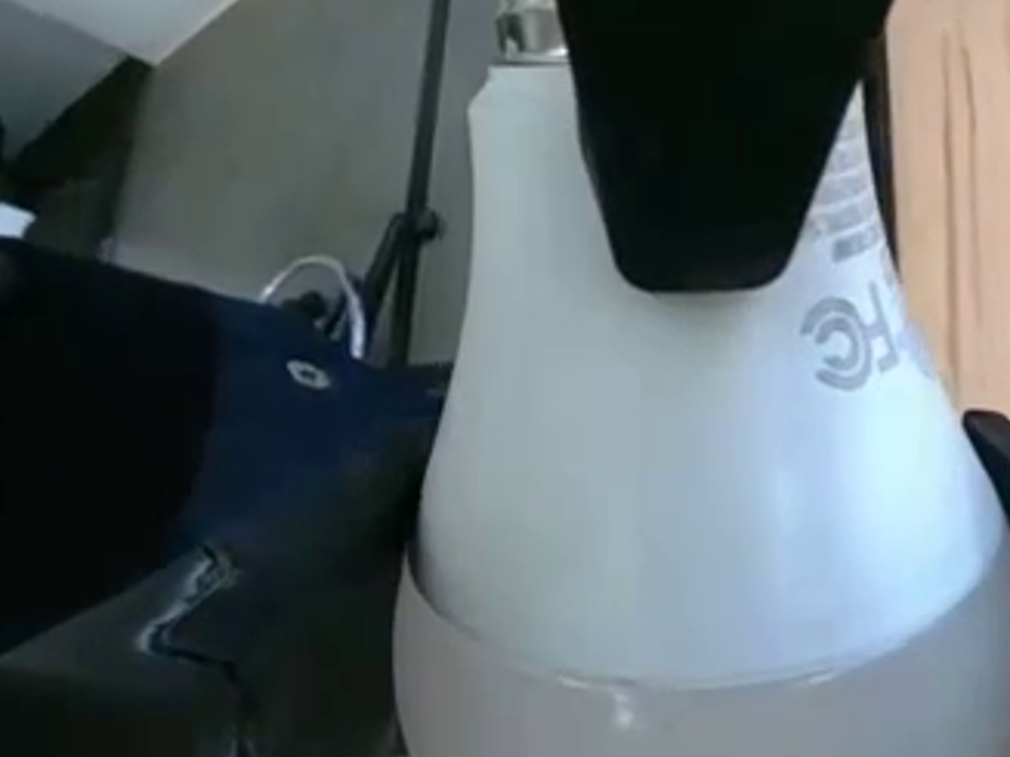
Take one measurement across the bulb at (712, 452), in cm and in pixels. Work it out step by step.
True size ≈ 4.5 cm
Edge pixels: (433, 452), (971, 452)
Apparent size = 971 - 433 = 538 px
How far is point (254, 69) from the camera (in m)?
2.873
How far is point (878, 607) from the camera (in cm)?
7.3
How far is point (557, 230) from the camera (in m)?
0.076
